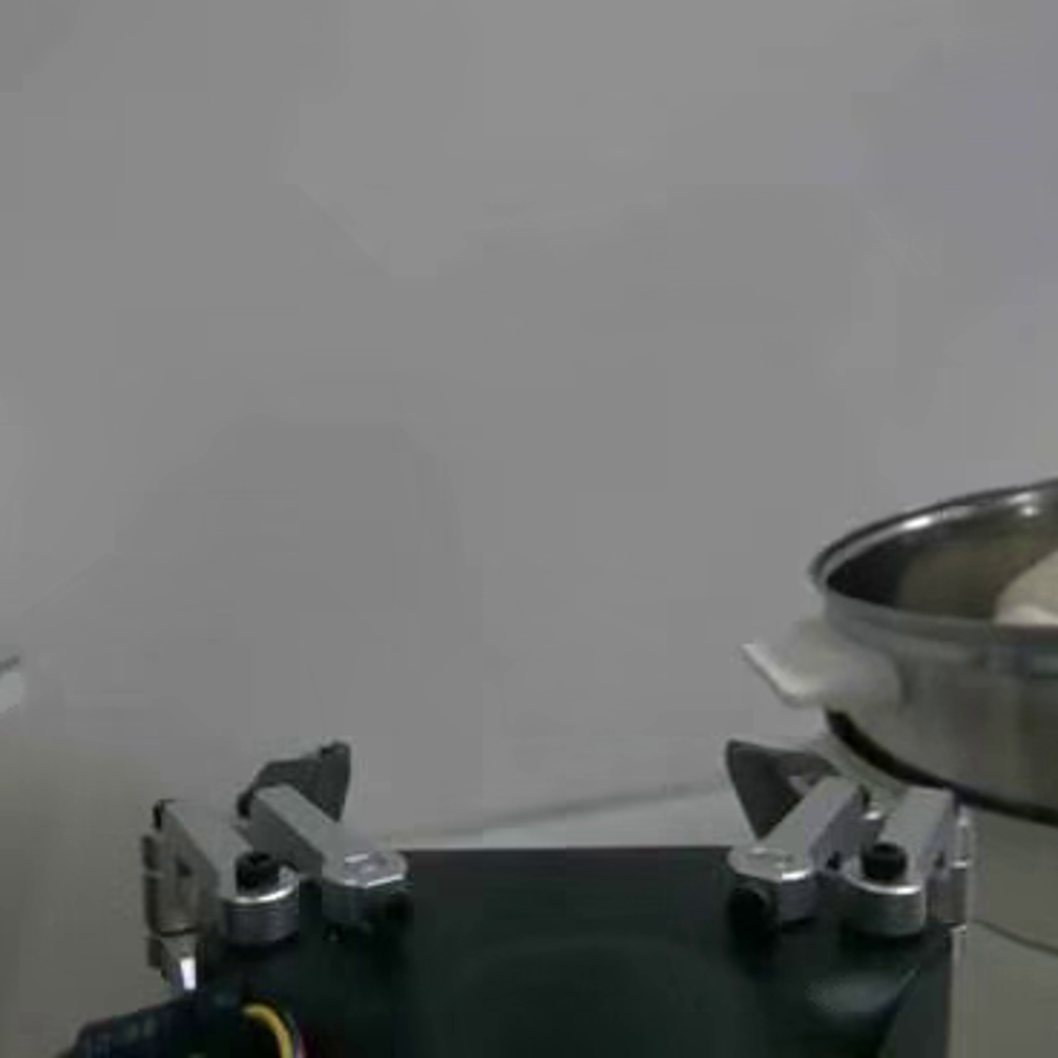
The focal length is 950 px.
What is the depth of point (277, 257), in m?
0.66
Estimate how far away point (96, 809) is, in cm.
72.0
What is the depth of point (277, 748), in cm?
72.2
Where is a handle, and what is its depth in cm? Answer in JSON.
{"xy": [817, 671], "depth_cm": 39.1}
